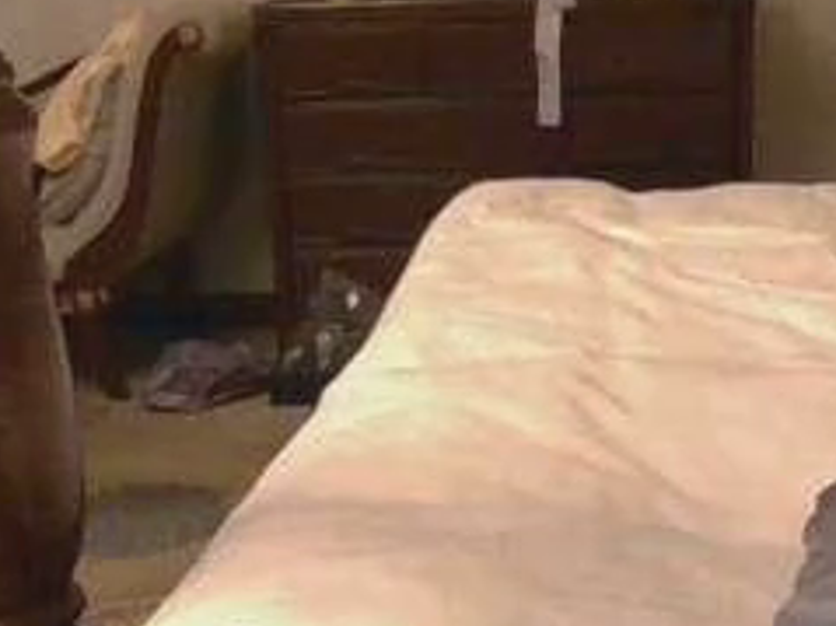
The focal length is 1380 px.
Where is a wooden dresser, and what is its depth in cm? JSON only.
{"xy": [397, 99], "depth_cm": 330.6}
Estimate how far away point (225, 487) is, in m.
2.620
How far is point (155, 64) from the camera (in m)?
3.057
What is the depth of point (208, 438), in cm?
292.7
